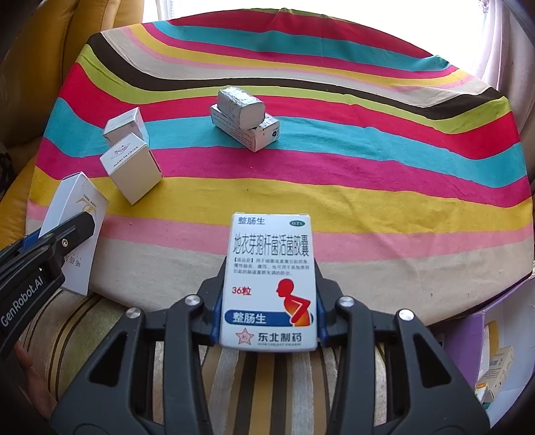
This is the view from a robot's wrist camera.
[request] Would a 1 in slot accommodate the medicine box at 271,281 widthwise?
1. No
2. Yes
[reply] 1. No
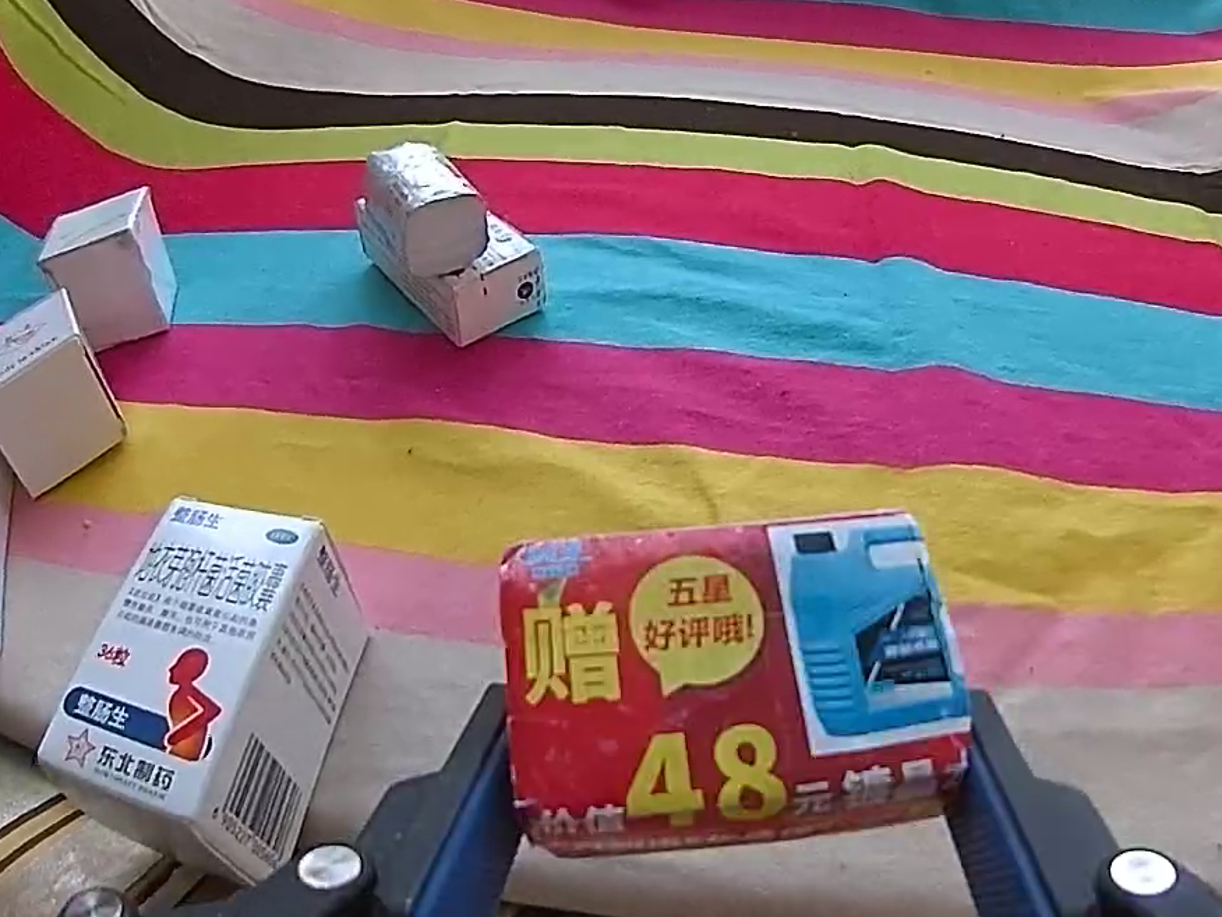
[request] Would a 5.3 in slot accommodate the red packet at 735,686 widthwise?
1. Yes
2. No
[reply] 1. Yes
